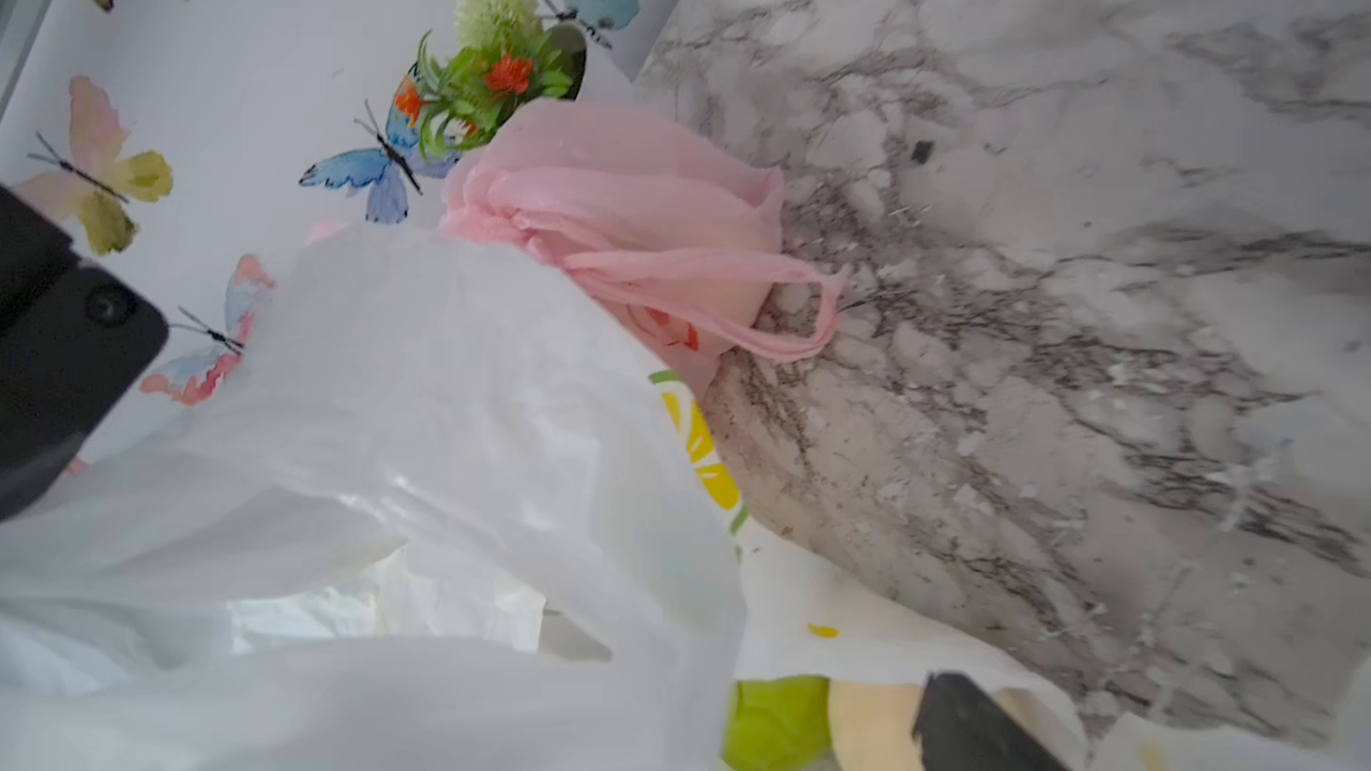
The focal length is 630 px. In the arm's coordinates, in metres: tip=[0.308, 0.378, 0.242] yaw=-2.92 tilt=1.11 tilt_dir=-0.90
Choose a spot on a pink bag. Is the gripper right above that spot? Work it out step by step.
Pink bag: at (598, 186)
Where the gripper would land: (1026, 713)
Error right in the image: about -0.117 m
Error up in the image: about 0.230 m
Image right, in the arm's axes = (cos(yaw), sin(yaw)) = (cos(-2.92), sin(-2.92)) = (-0.976, -0.220)
Image up, in the arm's axes = (-sin(yaw), cos(yaw)) = (0.220, -0.976)
Move = error right * image right + error up * image up = -0.117 * (-0.976, -0.220) + 0.230 * (0.220, -0.976) = (0.165, -0.199) m
Goal = tip + move = (0.308, 0.378) + (0.165, -0.199) = (0.473, 0.179) m
Length of the move = sqrt(0.165^2 + (-0.199)^2) = 0.259 m
Lined up (within 0.02 m)? 0.259 >= 0.02, so no
